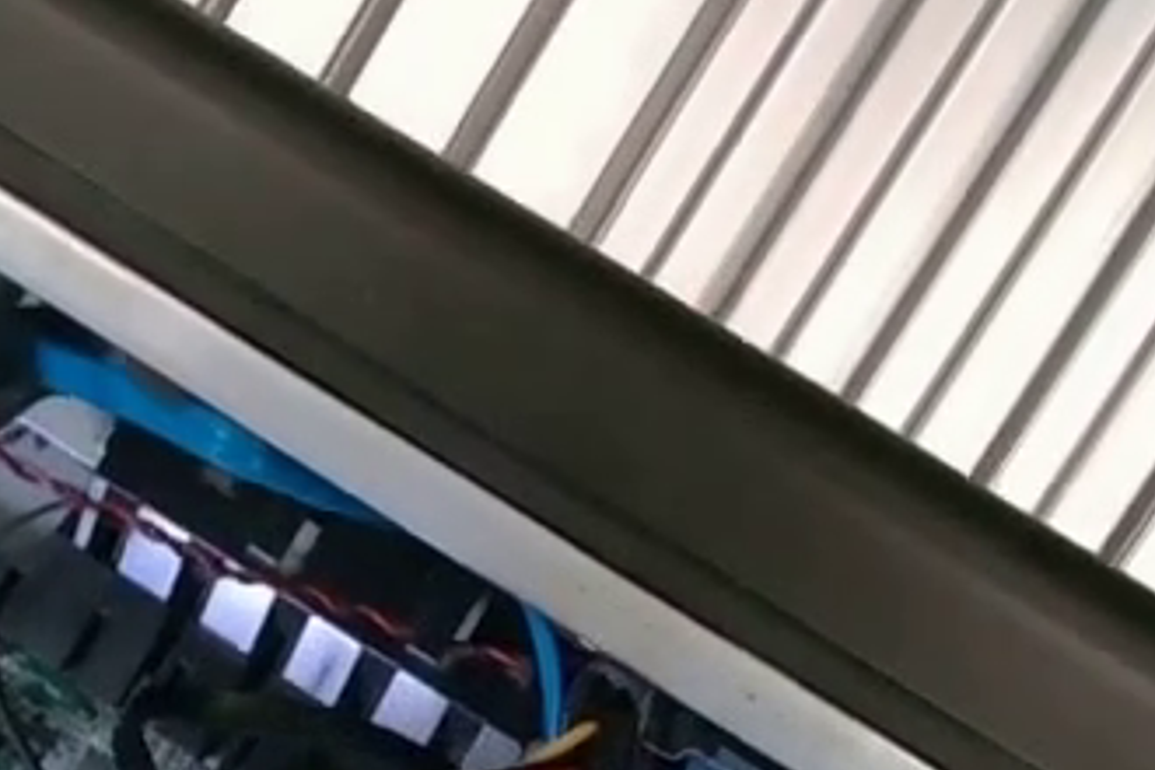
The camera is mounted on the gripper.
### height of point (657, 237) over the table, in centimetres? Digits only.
0

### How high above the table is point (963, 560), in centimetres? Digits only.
17

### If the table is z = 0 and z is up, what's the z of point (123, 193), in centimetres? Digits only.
17

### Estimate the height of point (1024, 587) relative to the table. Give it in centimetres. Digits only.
17

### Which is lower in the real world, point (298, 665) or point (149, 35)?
point (298, 665)

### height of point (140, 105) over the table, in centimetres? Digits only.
17

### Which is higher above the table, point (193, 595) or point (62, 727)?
point (193, 595)

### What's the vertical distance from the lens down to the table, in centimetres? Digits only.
37

